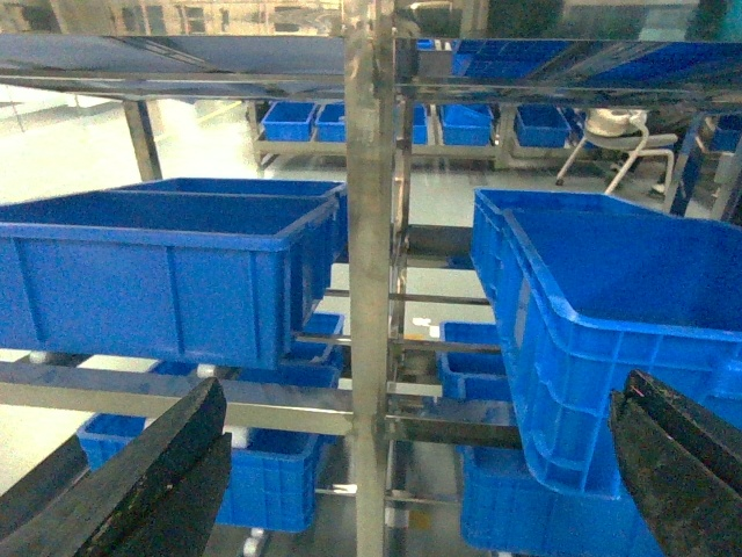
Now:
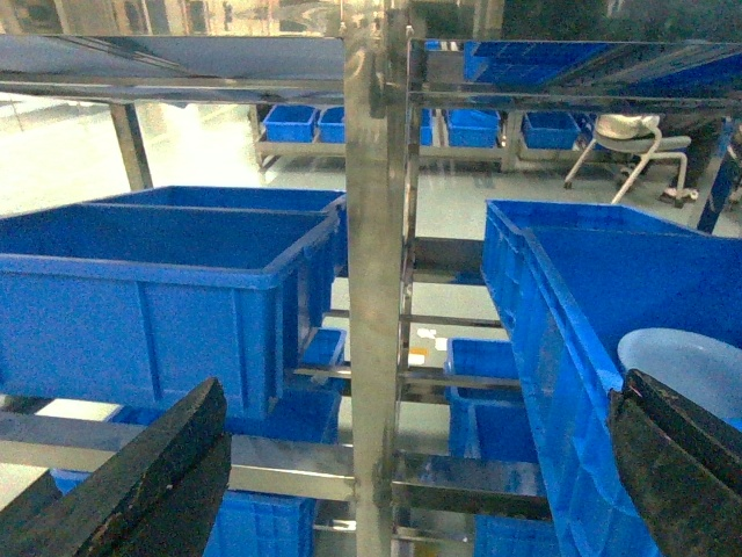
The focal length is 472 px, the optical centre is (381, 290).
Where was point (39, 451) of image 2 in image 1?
[80, 397]
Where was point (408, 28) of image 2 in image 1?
[393, 29]
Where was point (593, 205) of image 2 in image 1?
[573, 194]
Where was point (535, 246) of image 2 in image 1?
[512, 223]
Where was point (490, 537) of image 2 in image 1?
[476, 487]
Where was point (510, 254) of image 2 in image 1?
[493, 233]
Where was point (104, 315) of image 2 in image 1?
[136, 277]
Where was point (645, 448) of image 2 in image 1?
on the gripper
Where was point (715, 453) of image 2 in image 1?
on the gripper
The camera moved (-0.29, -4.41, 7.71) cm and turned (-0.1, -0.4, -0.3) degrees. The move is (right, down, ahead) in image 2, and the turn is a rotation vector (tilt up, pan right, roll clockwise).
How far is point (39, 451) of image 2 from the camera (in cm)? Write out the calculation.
Match in image 1: (80, 397)
Lens distortion: small
Corrected for the turn = (80, 397) rotated by (0.1, 0.4, 0.3) degrees = (84, 394)
Parallax in y = 394 - 451 = -57 px
Pixels from centre = 394 - 290 = 104 px
Depth = (focal length · move down - pixels from centre · move ahead) / parallax = (472 · (-4.41) - 104 · 7.71) / (-57) = (-2081.52 - 801.84) / (-57) = -2883.36 / (-57) = 50.6 cm
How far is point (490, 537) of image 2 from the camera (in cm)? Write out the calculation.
Match in image 1: (476, 487)
Lens distortion: small
Corrected for the turn = (476, 487) rotated by (0.1, 0.4, 0.3) degrees = (478, 487)
Parallax in y = 487 - 537 = -50 px
Pixels from centre = 487 - 290 = 197 px
Depth = (focal length · move down - pixels from centre · move ahead) / parallax = (472 · (-4.41) - 197 · 7.71) / (-50) = (-2081.52 - 1518.87) / (-50) = -3600.39 / (-50) = 72.0 cm
